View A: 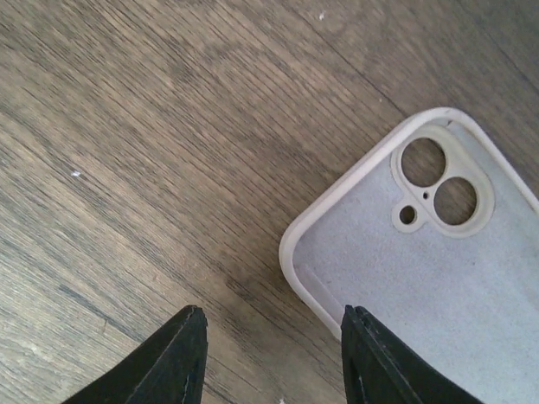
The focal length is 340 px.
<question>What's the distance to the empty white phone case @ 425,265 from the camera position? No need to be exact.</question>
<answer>roughly 0.11 m</answer>
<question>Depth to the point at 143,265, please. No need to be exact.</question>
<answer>roughly 0.11 m</answer>
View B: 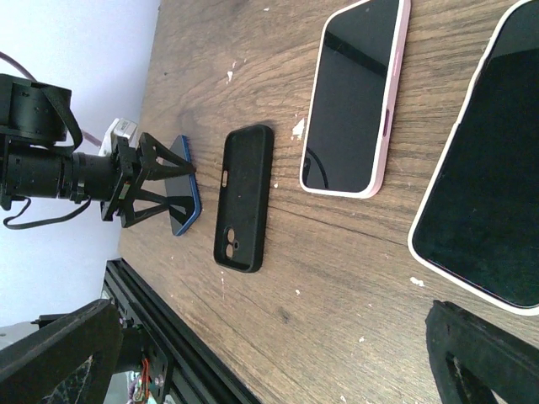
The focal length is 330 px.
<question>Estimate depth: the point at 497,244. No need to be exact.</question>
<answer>roughly 0.16 m</answer>
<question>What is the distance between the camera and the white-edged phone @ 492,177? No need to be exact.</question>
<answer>roughly 0.17 m</answer>
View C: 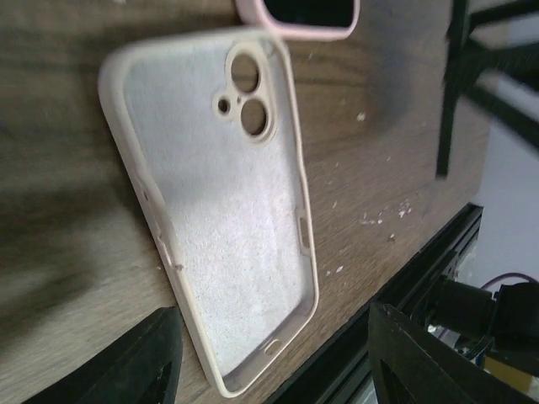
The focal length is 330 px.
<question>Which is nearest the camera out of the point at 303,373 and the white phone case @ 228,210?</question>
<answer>the white phone case @ 228,210</answer>
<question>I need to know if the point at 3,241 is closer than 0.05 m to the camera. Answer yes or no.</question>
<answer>no</answer>
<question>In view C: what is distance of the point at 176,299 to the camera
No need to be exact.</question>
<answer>roughly 0.13 m</answer>
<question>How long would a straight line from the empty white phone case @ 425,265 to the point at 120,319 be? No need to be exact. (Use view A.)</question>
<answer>roughly 0.10 m</answer>
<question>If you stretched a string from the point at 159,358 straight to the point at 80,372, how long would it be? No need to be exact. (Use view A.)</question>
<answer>roughly 0.06 m</answer>
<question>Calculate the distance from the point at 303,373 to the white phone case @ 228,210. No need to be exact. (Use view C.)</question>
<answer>roughly 0.15 m</answer>
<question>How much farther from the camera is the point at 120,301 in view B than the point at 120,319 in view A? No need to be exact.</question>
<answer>0.54 m</answer>
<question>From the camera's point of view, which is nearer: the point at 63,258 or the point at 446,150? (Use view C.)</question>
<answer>the point at 63,258</answer>
